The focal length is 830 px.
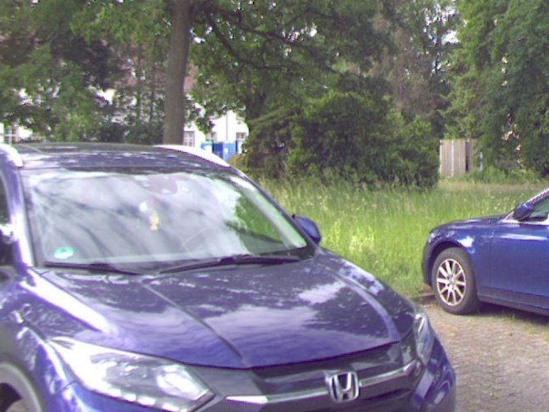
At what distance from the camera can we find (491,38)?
2944 centimetres

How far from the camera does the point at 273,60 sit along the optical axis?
29684mm

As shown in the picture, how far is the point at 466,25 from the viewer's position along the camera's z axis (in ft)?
96.2

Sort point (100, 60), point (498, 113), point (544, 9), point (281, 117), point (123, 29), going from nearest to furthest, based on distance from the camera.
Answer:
1. point (544, 9)
2. point (498, 113)
3. point (123, 29)
4. point (281, 117)
5. point (100, 60)

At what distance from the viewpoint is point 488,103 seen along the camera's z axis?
83.7 feet

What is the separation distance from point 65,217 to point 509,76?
70.5ft

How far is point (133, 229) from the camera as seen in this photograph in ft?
19.7

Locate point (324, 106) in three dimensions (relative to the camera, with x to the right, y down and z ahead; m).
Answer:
(1.84, -3.43, 29.83)

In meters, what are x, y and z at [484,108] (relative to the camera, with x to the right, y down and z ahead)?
(6.47, -2.89, 24.92)

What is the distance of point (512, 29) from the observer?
22.6 meters

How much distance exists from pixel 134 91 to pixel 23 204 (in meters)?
42.6

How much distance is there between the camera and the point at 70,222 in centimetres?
575

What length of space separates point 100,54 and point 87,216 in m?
42.6

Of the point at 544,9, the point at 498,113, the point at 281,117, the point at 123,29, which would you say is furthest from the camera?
the point at 281,117

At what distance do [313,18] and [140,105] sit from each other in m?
21.1

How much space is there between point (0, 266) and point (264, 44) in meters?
25.3

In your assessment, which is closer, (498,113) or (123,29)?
(498,113)

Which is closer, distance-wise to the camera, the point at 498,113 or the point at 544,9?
the point at 544,9

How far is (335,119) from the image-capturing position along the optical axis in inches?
1148

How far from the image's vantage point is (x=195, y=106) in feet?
151

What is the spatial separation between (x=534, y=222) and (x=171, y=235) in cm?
349

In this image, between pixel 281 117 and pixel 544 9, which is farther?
pixel 281 117

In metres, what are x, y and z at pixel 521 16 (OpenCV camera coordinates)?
(7.44, -5.48, 24.07)
